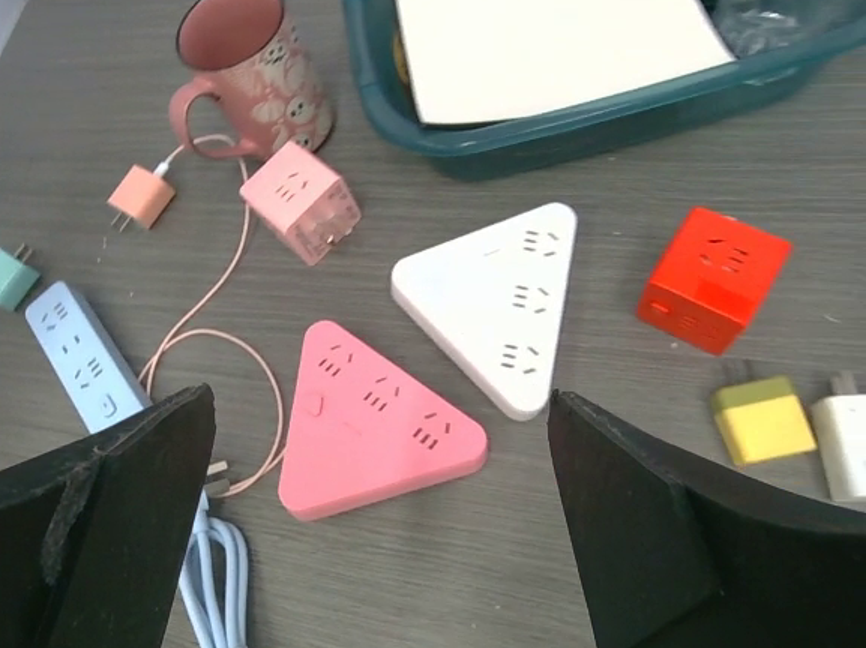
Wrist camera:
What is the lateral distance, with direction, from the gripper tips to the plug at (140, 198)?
21.4 cm left
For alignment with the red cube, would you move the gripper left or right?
right
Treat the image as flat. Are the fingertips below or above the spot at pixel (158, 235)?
below
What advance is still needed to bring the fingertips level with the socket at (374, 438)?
approximately 10.8 cm
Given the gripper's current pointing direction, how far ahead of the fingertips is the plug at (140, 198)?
approximately 33.6 cm
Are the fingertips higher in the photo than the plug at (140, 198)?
no
